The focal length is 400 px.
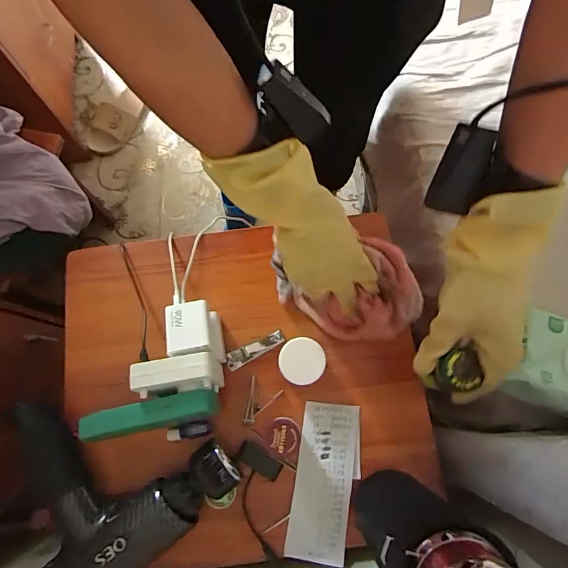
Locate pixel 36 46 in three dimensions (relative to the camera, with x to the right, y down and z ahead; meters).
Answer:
(-0.595, -0.573, 0.965)

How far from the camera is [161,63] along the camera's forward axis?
0.924 feet

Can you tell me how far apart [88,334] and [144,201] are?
699 mm

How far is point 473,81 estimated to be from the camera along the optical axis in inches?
25.99

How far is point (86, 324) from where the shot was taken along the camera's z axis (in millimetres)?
522

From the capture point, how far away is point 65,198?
2.453ft

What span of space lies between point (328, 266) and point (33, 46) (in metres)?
0.986

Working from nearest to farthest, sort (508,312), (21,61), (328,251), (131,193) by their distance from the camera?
1. (508,312)
2. (328,251)
3. (21,61)
4. (131,193)

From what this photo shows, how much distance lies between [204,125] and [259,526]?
0.428 metres

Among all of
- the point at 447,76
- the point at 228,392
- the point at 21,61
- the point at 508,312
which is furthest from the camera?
the point at 21,61

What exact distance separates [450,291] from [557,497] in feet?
0.607

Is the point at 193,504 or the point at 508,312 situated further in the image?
the point at 193,504

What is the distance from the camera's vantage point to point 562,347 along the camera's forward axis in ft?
1.539

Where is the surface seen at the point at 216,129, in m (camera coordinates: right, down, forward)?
(-0.056, -0.129, 0.334)

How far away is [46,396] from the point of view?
709 mm

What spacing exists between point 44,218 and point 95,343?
1.082ft

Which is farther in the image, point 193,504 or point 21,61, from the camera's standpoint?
point 21,61

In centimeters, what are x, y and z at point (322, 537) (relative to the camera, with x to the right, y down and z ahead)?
(4.4, 28.5, 45.1)

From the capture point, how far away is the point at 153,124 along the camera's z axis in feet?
3.848

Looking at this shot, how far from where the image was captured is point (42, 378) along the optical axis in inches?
27.97

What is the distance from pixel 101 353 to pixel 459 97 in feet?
2.187

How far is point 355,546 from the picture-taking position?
444 mm

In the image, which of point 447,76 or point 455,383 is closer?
point 455,383
